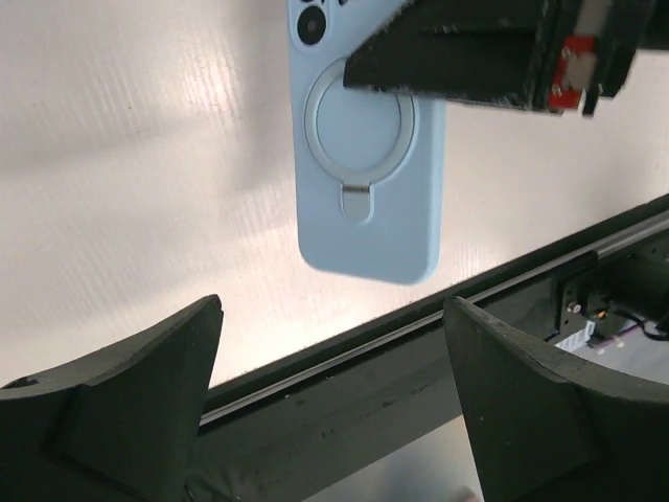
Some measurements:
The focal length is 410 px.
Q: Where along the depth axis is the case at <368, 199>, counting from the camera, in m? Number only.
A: 0.184
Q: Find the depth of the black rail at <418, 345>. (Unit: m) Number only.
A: 0.381
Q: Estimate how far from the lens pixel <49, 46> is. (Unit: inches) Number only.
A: 7.8
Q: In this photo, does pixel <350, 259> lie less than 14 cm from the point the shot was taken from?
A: No
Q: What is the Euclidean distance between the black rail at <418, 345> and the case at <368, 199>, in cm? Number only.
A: 23.3
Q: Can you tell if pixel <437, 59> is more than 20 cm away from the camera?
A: No
